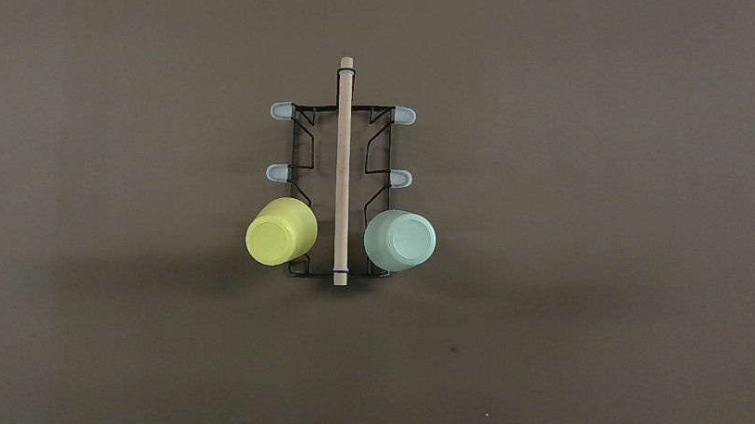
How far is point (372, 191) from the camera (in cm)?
84.8
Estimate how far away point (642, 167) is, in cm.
85.5
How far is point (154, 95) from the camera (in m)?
0.878
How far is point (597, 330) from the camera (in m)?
0.839
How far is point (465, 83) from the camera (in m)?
0.877
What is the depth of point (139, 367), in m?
0.834
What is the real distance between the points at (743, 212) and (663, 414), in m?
0.288
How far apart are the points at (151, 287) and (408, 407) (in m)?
0.373
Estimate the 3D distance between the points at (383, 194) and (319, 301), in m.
0.165
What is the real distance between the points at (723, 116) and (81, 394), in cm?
93.9
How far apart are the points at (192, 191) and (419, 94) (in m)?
0.337
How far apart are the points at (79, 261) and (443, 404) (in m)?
0.515
